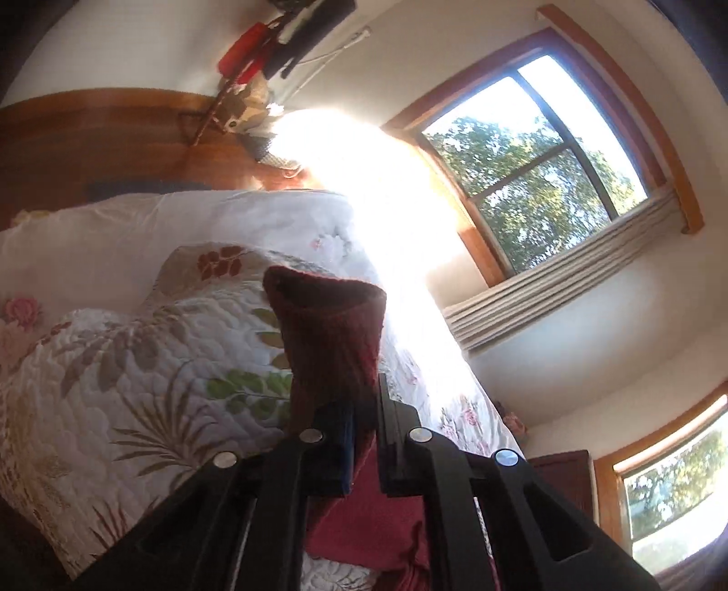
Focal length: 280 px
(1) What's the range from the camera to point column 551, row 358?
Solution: 5.7 ft
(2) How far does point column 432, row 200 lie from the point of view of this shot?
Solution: 5.9 ft
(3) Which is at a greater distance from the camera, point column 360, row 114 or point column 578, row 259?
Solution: point column 360, row 114
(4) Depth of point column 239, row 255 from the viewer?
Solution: 1.3 ft
